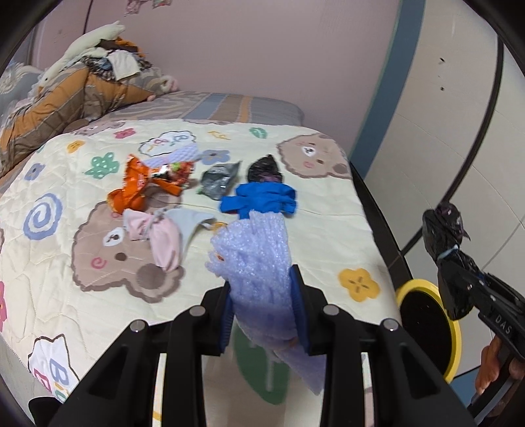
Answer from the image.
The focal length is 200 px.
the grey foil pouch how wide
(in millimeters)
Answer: Maybe 53 mm.
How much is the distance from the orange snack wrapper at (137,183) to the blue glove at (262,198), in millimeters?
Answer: 203 mm
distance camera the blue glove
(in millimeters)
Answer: Roughly 295 mm.
